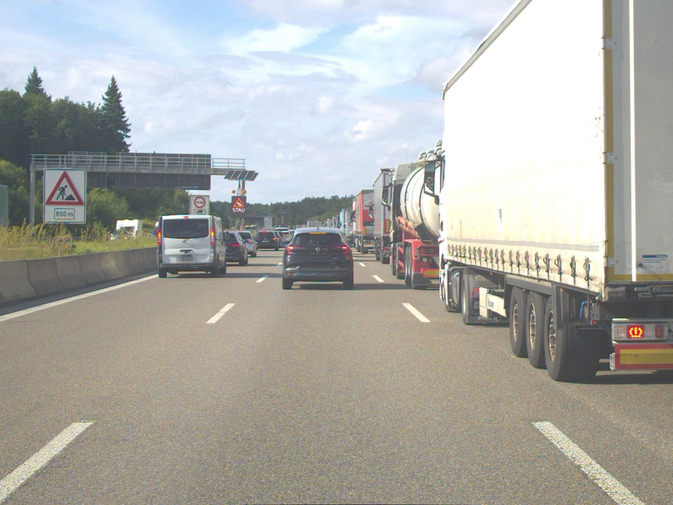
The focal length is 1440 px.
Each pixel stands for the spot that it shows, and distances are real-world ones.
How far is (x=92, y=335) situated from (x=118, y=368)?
4.93 metres

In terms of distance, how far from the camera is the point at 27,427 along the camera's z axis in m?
11.0

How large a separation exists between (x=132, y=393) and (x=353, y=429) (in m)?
3.16

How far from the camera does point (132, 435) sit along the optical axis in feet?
34.8

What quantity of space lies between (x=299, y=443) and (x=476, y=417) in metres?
2.07

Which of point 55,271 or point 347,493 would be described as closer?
point 347,493

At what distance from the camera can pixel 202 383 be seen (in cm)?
1433

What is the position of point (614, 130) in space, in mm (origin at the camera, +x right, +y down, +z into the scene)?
(2122, -925, 11002)

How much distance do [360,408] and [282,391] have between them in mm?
1484

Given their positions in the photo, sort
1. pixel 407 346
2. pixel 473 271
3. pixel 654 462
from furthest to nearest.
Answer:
pixel 473 271
pixel 407 346
pixel 654 462

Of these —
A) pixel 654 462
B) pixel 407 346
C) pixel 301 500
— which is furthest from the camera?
pixel 407 346

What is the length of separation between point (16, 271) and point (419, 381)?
17.9 m

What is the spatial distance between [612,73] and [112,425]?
471cm

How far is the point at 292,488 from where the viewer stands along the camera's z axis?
847cm

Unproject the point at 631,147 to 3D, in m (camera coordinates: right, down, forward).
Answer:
(2.29, -0.81, 11.16)

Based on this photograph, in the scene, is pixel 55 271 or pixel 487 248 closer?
pixel 487 248

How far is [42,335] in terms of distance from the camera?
20.4 metres

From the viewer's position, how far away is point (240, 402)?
12.5m

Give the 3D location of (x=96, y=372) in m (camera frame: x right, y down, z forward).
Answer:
(-2.50, 1.24, 14.99)

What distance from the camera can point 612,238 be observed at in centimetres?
1127

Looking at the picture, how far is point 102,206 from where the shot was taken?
42.5 meters

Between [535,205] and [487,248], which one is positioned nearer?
[535,205]

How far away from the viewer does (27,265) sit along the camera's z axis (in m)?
32.0
